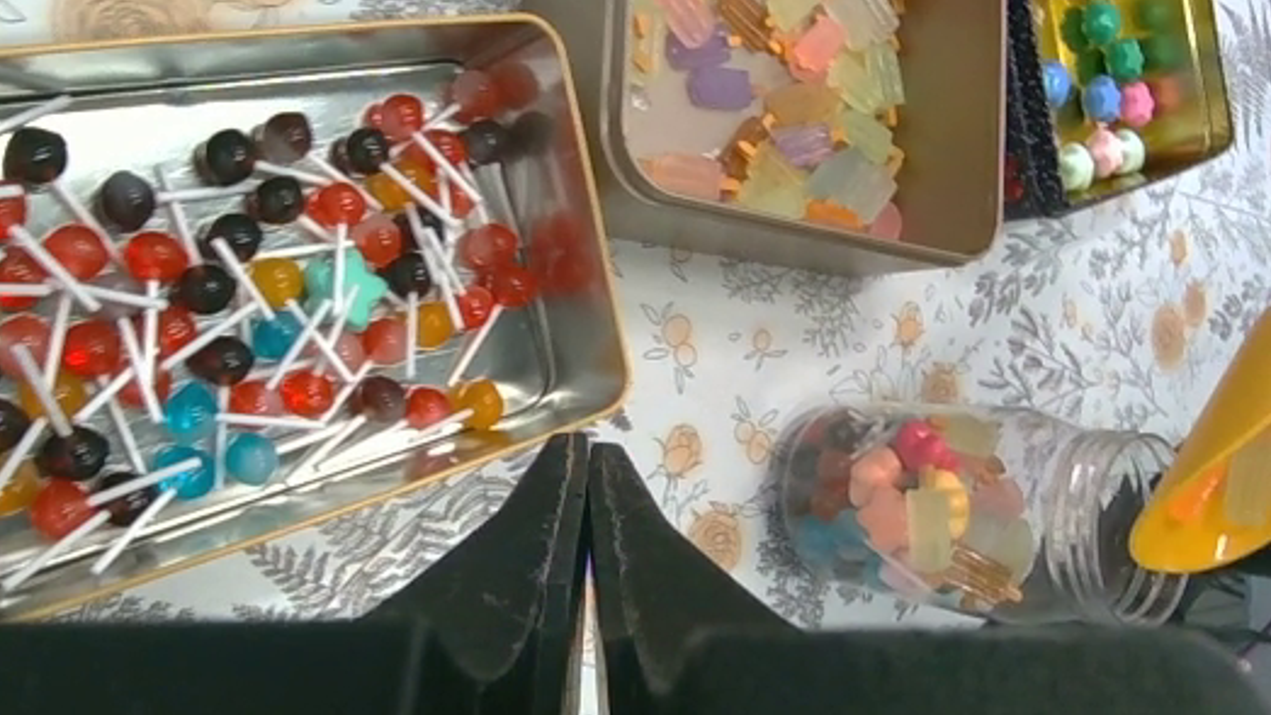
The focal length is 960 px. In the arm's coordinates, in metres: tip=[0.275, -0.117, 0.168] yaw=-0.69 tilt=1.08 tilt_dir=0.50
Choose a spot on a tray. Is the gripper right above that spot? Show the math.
Tray: at (147, 98)
Going straight down, the gripper lands at: (300, 440)
Error right in the picture ≈ -0.044 m
Error up in the picture ≈ 0.089 m
Picture right, in the arm's axes = (cos(yaw), sin(yaw)) = (cos(-0.69), sin(-0.69)) = (0.771, -0.637)
Picture up, in the arm's axes = (-sin(yaw), cos(yaw)) = (0.637, 0.771)
Move = error right · picture right + error up · picture up = -0.044 · (0.771, -0.637) + 0.089 · (0.637, 0.771) = (0.023, 0.097) m
New position = tip + move = (0.275, -0.117) + (0.023, 0.097) = (0.298, -0.020) m
Distance to move = √(0.023² + 0.097²) = 0.100 m
Lined up (within 0.02 m)? 0.100 ≥ 0.02, so no
